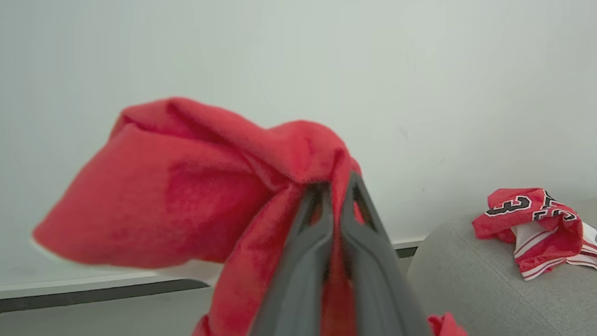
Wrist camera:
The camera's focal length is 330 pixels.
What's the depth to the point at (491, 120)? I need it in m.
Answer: 0.871 m
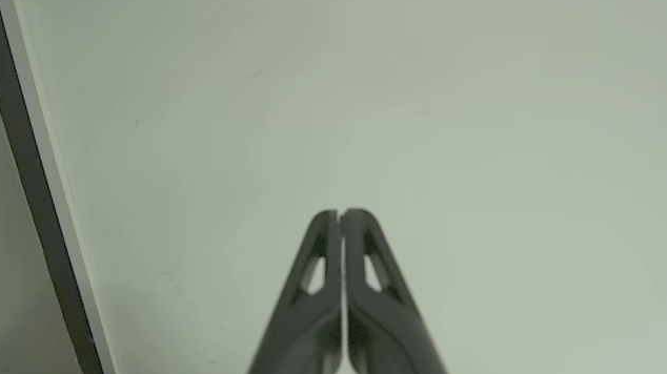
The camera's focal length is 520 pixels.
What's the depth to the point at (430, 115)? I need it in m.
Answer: 0.724 m
